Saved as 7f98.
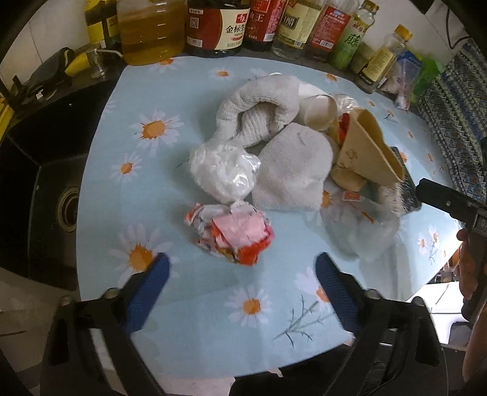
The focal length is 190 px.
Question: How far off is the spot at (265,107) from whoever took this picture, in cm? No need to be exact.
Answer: 16

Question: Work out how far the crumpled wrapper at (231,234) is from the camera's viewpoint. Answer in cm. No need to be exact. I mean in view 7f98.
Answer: 12

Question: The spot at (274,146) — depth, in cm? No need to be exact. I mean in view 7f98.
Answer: 16

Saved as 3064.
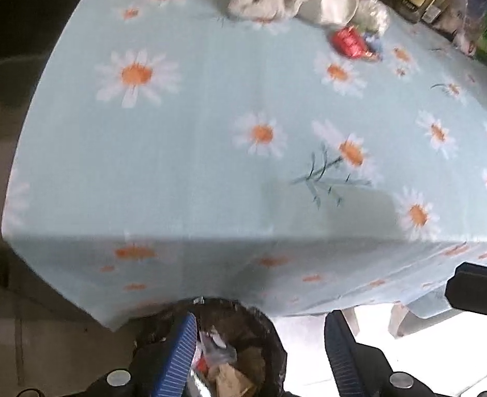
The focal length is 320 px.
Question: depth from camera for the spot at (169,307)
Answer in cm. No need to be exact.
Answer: 45

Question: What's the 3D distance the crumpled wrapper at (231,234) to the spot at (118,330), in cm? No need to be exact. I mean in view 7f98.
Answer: 9

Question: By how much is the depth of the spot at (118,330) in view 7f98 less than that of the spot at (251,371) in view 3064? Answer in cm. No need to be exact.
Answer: 46

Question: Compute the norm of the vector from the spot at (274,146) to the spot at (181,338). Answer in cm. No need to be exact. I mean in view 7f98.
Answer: 19

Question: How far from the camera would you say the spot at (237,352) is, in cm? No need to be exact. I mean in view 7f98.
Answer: 13

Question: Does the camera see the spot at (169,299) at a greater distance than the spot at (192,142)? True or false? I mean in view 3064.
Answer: true

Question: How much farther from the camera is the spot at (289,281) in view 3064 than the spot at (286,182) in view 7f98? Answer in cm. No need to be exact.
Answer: 17

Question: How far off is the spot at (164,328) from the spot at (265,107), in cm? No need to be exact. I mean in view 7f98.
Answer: 22

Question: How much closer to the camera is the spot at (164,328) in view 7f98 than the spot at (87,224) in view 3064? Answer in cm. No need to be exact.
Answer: 4

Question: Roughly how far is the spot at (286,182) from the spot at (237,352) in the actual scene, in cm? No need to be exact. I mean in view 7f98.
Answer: 15

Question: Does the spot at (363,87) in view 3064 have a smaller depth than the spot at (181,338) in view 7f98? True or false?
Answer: false

